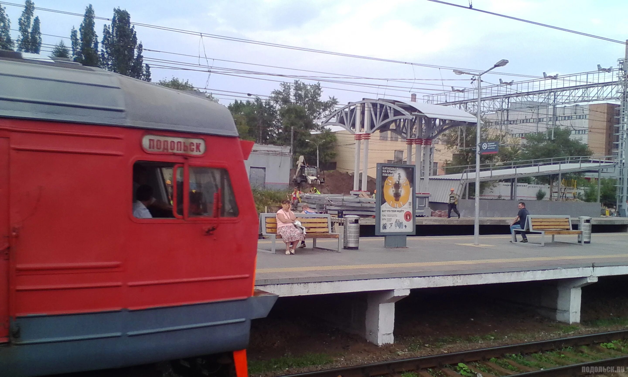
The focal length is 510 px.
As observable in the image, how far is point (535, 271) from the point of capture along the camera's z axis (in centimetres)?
998

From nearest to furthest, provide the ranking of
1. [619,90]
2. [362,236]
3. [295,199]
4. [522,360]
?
[522,360], [362,236], [295,199], [619,90]

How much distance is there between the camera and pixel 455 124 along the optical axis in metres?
29.8

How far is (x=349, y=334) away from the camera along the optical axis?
368 inches

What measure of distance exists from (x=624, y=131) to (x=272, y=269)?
30354mm

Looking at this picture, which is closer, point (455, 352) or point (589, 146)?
point (455, 352)

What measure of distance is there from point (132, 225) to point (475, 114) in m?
35.2

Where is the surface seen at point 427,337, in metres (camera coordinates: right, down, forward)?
(2.11, 2.78, 9.55)

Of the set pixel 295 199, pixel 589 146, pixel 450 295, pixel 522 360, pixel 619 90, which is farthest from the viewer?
pixel 589 146

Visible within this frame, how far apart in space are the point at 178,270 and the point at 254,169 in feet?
118

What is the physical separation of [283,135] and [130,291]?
57.0 m

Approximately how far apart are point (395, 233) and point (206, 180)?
26.8 feet

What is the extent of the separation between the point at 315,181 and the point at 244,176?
3875cm

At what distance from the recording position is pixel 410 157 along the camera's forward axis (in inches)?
1236

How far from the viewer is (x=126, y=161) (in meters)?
4.80

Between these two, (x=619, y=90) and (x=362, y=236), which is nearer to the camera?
(x=362, y=236)

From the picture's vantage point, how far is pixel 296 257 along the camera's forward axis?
1028 centimetres

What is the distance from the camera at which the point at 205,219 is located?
17.0 feet

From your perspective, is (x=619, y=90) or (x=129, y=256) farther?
(x=619, y=90)

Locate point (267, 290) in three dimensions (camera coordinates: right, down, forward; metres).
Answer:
(-0.65, 1.44, 7.19)

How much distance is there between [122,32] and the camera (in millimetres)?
19469

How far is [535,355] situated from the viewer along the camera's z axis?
8766 mm

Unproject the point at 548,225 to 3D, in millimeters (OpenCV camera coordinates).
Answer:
(6886, 1097, 15039)
